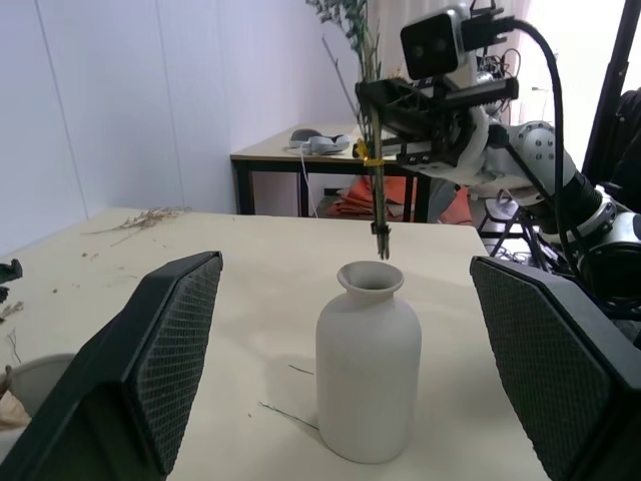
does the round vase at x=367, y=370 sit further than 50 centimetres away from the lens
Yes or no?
no
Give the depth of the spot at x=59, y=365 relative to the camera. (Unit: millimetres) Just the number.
212
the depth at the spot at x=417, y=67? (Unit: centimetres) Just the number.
29.4
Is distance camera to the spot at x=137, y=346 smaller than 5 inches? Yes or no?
yes
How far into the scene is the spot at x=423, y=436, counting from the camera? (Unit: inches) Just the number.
11.8
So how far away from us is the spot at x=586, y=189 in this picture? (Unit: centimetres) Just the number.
35.5
